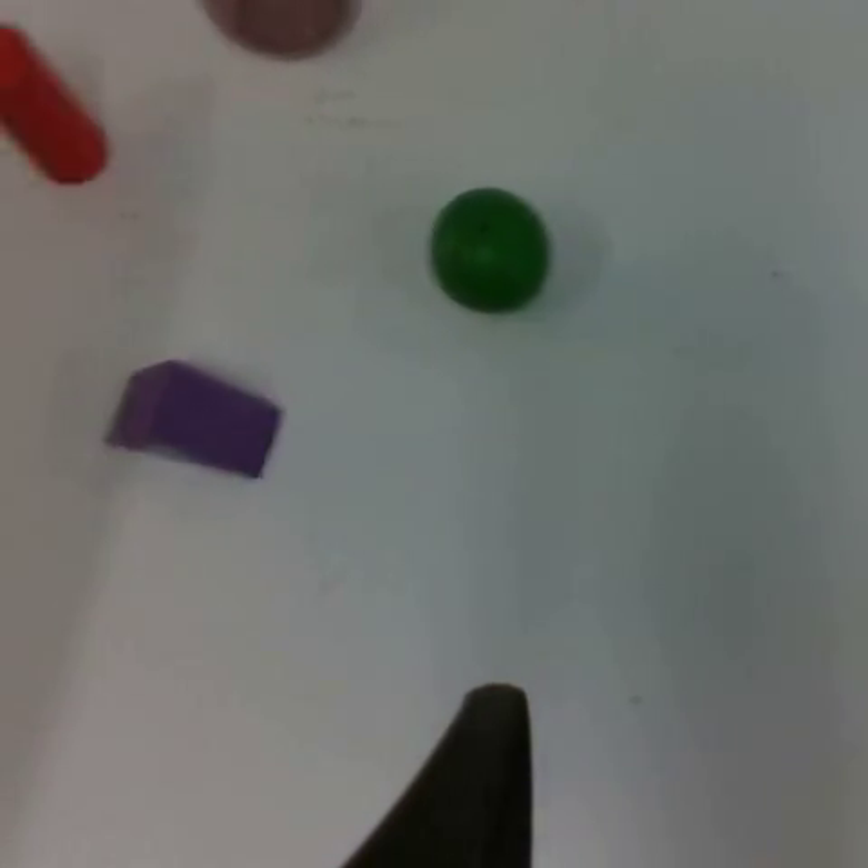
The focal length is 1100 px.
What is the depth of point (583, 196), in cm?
43.4
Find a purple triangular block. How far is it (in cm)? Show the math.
Pixel: (194, 418)
Edge pixels: (121, 397), (275, 436)
Size in pixels = sqrt((275 - 121)^2 + (436 - 397)^2) = 159 px
Real size ≈ 5.8 cm
Distance = focal length * real size / size in pixels = 1100 * 5.8 / 159 = 40.1 cm
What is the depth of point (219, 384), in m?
0.387
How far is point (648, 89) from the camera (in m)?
0.449
